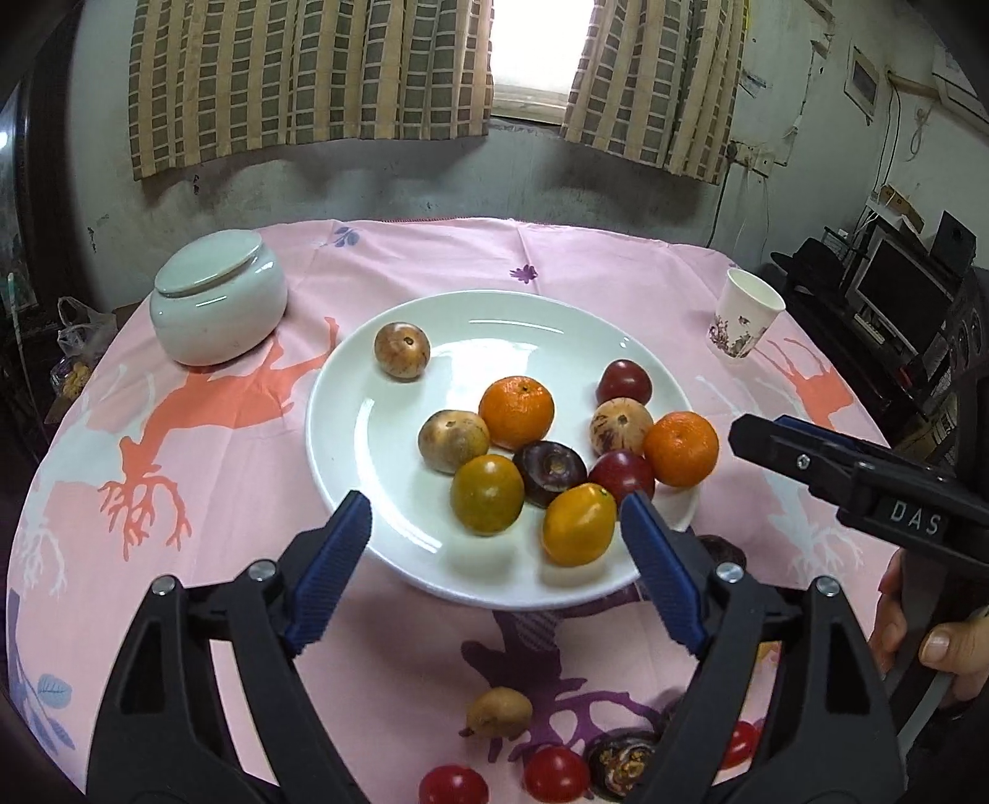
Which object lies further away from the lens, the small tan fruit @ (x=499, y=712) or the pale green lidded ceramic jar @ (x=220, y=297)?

The pale green lidded ceramic jar

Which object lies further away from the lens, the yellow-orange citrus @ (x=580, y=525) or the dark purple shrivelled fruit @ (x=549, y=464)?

The dark purple shrivelled fruit

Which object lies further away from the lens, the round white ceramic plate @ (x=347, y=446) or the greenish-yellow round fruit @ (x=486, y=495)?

The round white ceramic plate

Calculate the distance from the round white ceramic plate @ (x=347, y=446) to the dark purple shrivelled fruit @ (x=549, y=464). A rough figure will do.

12 cm

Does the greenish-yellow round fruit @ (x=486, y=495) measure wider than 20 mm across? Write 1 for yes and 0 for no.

1

